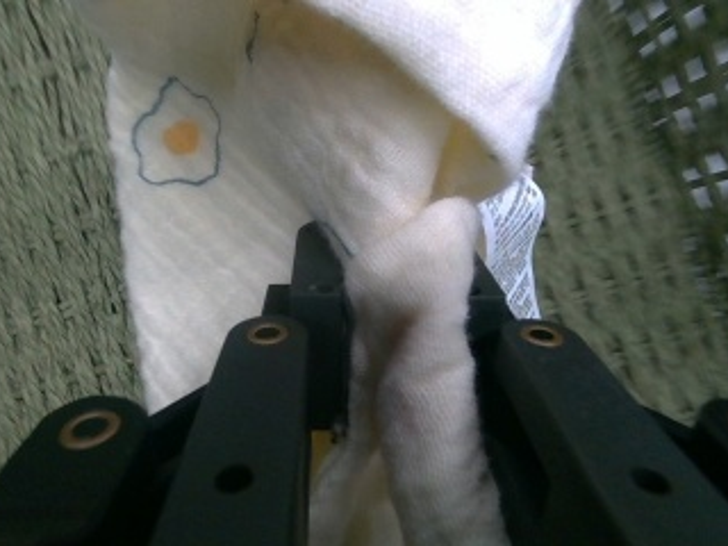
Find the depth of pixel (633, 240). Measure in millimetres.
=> about 174 millimetres
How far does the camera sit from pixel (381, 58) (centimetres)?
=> about 8.7 centimetres
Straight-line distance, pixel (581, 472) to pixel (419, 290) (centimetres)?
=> about 3.9 centimetres
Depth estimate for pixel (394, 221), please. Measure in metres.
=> about 0.091 metres
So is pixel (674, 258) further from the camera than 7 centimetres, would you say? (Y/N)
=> Y
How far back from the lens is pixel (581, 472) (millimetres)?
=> about 55 millimetres
